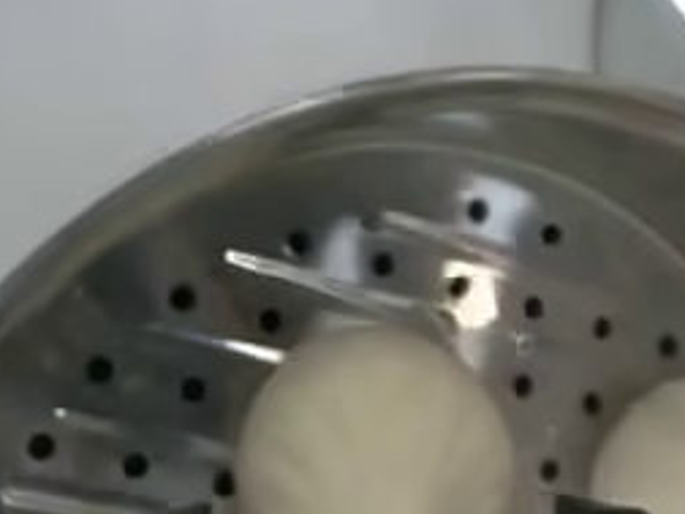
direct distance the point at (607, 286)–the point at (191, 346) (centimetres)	13
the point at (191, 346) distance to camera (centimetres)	24
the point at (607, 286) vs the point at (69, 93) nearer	point at (607, 286)
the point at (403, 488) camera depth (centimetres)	23
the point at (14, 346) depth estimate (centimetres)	22
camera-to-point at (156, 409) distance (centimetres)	24
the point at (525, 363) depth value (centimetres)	27
